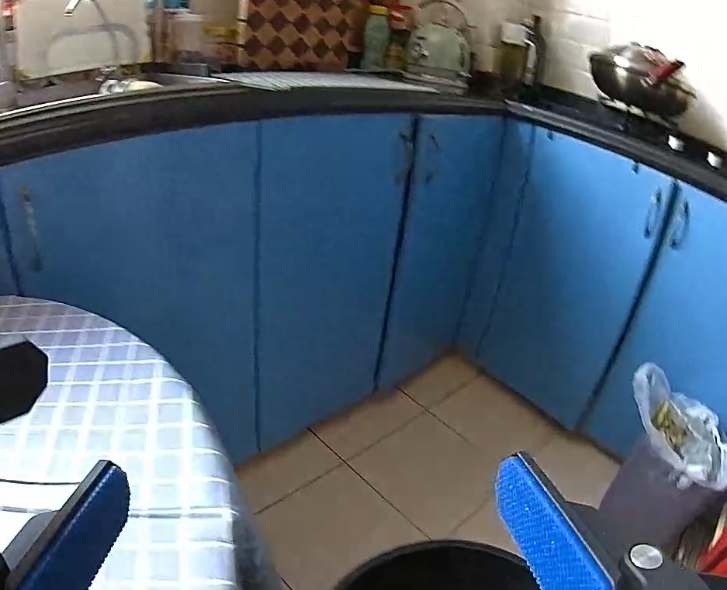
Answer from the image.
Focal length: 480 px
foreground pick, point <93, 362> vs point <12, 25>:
point <93, 362>
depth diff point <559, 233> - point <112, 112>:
60.0 cm
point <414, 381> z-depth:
135.6 cm
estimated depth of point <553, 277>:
114.7 cm
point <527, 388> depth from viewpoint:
129.2 cm
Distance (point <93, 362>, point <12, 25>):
79.0 cm
